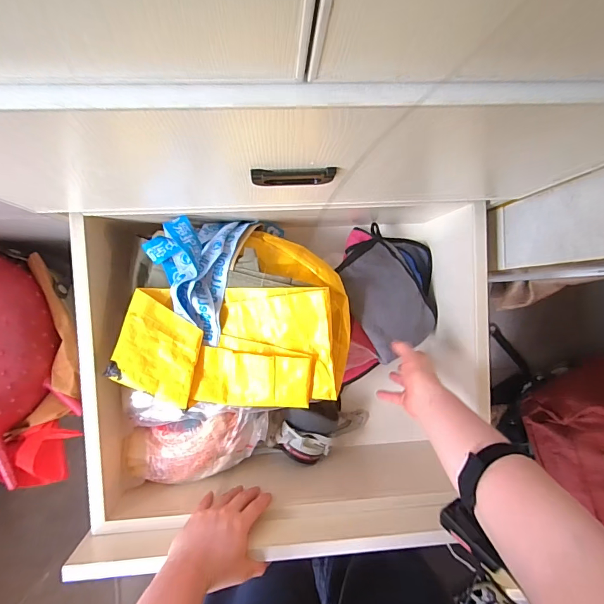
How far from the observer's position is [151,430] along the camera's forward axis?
1.962 ft

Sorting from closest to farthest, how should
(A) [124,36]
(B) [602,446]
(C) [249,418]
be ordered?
(A) [124,36], (C) [249,418], (B) [602,446]

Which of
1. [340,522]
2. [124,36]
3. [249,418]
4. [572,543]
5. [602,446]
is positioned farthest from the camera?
[602,446]

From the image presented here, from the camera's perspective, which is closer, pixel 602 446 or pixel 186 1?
pixel 186 1

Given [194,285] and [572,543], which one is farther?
[194,285]

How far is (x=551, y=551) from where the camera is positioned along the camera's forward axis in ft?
0.972

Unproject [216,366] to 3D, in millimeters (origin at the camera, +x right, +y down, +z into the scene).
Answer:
(-125, 94, 565)

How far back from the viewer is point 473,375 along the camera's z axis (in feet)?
1.929

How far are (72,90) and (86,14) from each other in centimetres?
8.9

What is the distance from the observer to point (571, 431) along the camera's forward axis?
90.7cm

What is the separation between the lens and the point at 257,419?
0.618 meters

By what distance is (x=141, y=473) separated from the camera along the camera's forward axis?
59.5 cm

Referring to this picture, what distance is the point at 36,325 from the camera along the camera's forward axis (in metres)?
0.664

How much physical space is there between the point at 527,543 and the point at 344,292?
35.7cm

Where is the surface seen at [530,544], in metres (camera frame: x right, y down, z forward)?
(0.183, 0.194, 0.311)

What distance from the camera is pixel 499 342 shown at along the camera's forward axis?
1.193 m

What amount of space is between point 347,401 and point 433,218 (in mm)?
375

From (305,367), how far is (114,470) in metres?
0.325

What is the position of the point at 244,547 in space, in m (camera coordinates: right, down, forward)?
(-0.072, 0.308, 0.488)

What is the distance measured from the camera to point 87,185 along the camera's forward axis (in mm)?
508

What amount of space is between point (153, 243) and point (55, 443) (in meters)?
0.436

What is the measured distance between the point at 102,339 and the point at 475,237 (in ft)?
1.800
